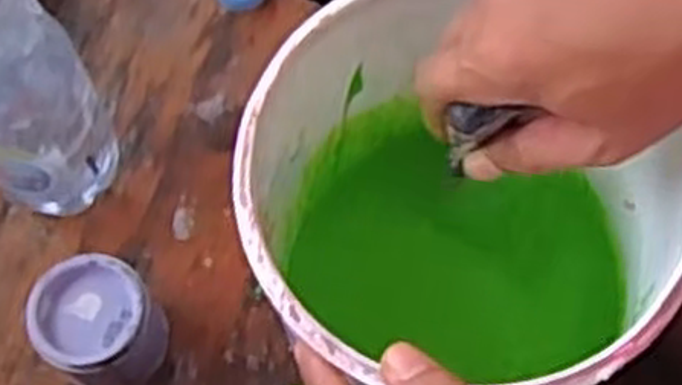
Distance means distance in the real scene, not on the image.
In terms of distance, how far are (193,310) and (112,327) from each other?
6.2cm

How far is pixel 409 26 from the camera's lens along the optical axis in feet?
1.632

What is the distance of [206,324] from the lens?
1.967 ft

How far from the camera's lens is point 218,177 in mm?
644

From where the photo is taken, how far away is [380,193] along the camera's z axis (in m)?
0.625

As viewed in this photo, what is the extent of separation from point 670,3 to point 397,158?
0.935 feet

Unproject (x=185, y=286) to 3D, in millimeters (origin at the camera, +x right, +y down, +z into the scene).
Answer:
(-83, 50, 612)

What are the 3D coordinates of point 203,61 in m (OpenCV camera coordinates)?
(-0.079, -0.076, 0.665)

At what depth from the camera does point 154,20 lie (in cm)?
67.9

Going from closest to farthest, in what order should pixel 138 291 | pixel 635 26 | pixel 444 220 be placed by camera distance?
pixel 635 26 → pixel 138 291 → pixel 444 220

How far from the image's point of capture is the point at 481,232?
611 millimetres

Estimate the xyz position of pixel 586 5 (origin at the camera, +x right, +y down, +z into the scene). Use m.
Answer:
(0.080, -0.061, 0.368)

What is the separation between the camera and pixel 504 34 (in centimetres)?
38.1

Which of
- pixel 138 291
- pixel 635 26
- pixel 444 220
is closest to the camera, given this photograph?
pixel 635 26

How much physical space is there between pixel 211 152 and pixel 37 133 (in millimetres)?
129

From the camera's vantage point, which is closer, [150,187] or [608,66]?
[608,66]

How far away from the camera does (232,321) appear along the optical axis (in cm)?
60.1

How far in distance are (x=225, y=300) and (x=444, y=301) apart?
0.116 metres

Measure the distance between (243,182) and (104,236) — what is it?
212 mm

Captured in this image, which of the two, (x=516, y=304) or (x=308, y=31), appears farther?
(x=516, y=304)

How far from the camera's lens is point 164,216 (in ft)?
2.075

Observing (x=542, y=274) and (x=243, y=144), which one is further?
(x=542, y=274)
